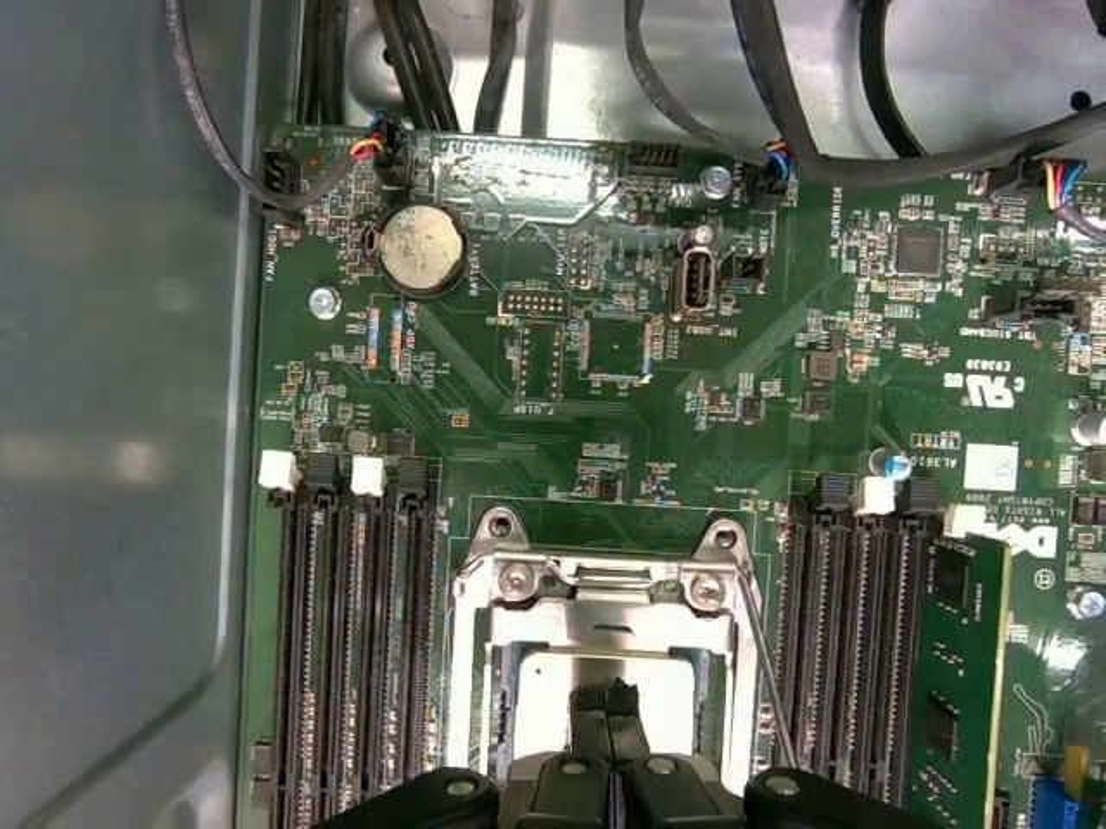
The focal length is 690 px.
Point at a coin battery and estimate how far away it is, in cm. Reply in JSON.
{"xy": [422, 246], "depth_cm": 16.2}
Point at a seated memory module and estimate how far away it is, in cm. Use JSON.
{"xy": [970, 676], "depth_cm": 14.6}
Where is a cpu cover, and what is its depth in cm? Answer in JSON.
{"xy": [586, 596], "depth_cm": 16.4}
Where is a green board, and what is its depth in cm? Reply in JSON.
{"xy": [569, 380], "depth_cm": 16.9}
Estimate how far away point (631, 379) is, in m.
0.169
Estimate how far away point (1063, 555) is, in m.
0.171
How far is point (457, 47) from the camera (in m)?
0.185
